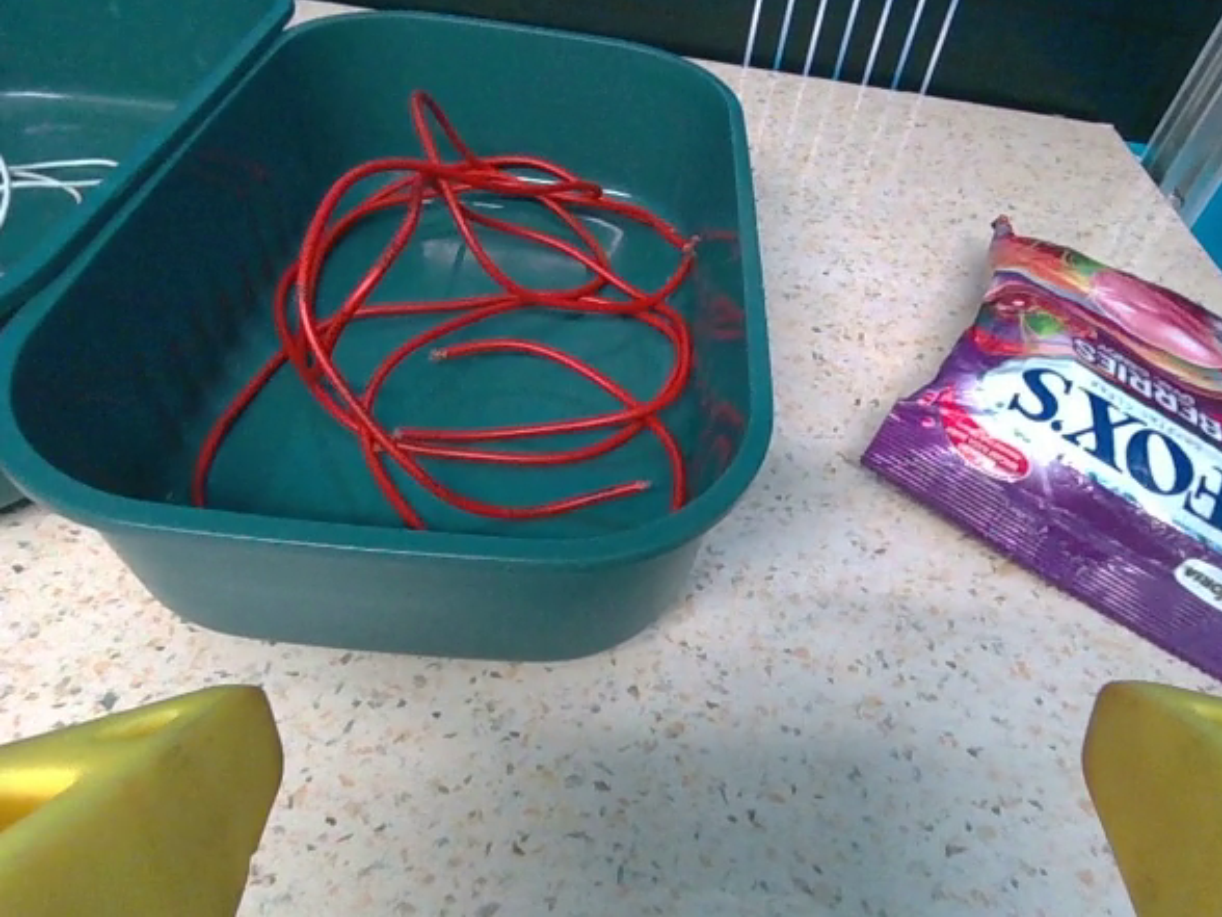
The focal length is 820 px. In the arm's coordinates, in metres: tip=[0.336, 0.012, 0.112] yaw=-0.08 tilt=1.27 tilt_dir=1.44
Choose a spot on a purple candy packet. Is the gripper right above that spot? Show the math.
Purple candy packet: at (1123, 450)
Spot straight below the gripper: below the picture
Error right in the picture ≈ 0.144 m
Error up in the picture ≈ 0.124 m
Picture right, in the arm's axes = (cos(yaw), sin(yaw)) = (cos(-0.08), sin(-0.08)) = (0.997, -0.080)
Picture up, in the arm's axes = (-sin(yaw), cos(yaw)) = (0.080, 0.997)
Move = error right × picture right + error up × picture up = 0.144 × (0.997, -0.080) + 0.124 × (0.080, 0.997) = (0.153, 0.112) m
New position = tip + move = (0.336, 0.012) + (0.153, 0.112) = (0.489, 0.124) m
Length of the move = √(0.153² + 0.112²) = 0.190 m
Lined up (within 0.02 m)? 0.190 ≥ 0.02, so no
